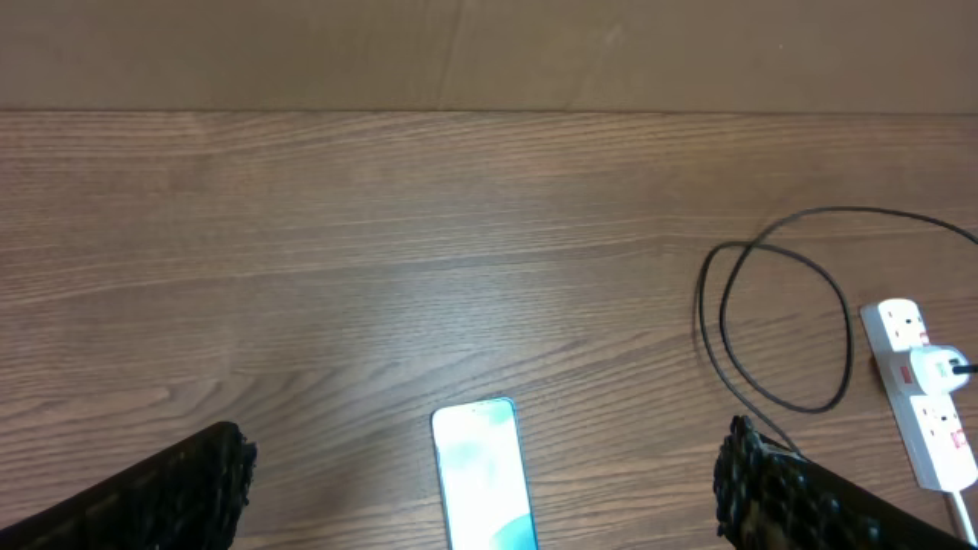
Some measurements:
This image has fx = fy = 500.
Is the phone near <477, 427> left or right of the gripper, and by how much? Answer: Left: 12 millimeters
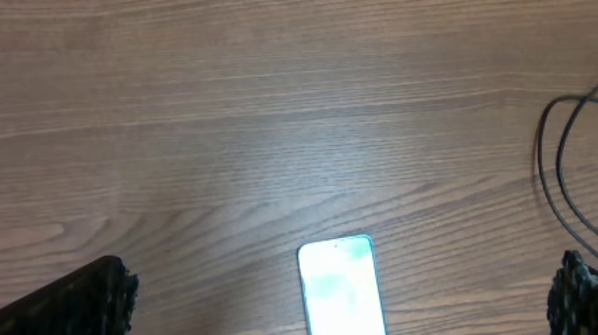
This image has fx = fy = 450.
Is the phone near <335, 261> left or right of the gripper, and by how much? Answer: Left: 12 millimeters
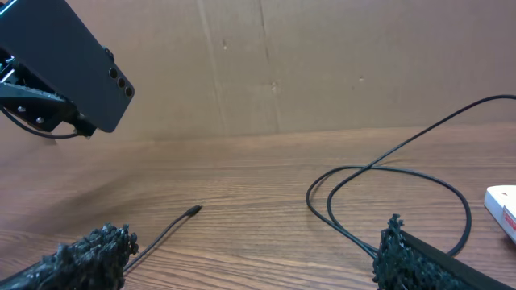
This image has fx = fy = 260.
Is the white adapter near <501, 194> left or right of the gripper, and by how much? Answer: Right: 290 millimeters
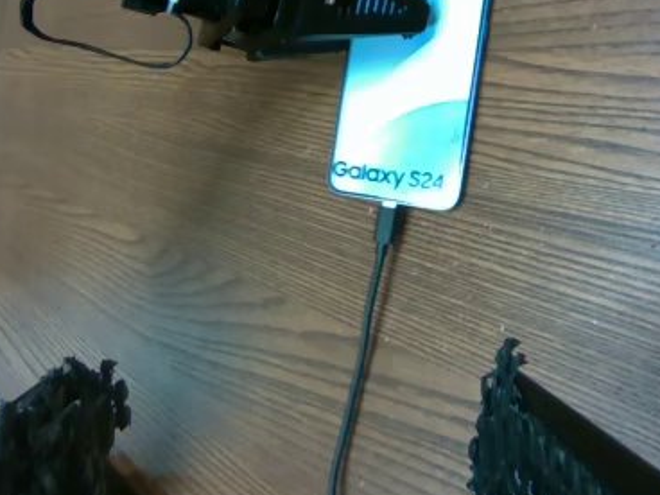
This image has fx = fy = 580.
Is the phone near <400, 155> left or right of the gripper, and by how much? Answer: Right: 53 millimeters
